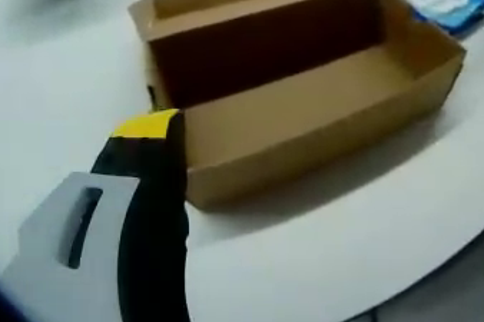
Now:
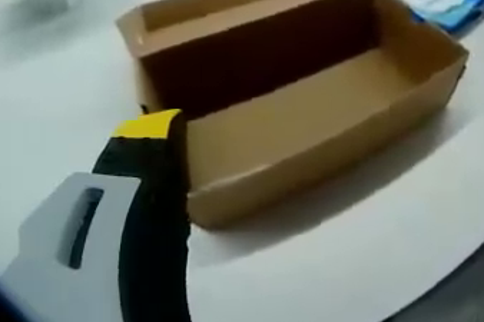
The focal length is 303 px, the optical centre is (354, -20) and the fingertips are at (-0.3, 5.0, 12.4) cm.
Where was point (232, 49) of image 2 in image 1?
[239, 37]
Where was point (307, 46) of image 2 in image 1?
[311, 39]
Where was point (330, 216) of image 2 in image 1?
[328, 201]
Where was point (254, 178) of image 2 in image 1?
[254, 161]
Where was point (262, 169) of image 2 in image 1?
[261, 149]
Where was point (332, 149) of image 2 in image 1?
[330, 135]
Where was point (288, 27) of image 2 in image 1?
[293, 20]
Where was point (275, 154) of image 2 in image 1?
[275, 140]
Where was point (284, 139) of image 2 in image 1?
[285, 126]
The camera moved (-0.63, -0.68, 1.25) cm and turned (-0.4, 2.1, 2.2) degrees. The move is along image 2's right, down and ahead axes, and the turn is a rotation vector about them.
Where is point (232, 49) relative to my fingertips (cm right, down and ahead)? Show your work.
Same point in image 1: (239, 37)
Lens distortion: too large to triangulate
Depth ~ 29.1 cm
Right of the camera ~ -12.7 cm
Down from the camera ~ 7.2 cm
Offset = (right, down, depth) - fingertips = (-12.7, 7.2, 29.1) - (-0.3, 5.0, 12.4) = (-12.4, 2.2, 16.7) cm
Would closing now pinch that exact spot? no
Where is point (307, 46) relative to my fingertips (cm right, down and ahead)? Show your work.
Same point in image 1: (311, 39)
Lens distortion: small
Corrected for the turn = (311, 39) rotated by (0.4, -2.1, -2.2) degrees = (302, 39)
Shift in y = 39 - 46 = -7 px, too small to triangulate
Depth ~ 34.7 cm
Right of the camera ~ -5.6 cm
Down from the camera ~ 7.8 cm
Offset = (right, down, depth) - fingertips = (-5.6, 7.8, 34.7) - (-0.3, 5.0, 12.4) = (-5.3, 2.8, 22.3) cm
Would closing now pinch that exact spot? no
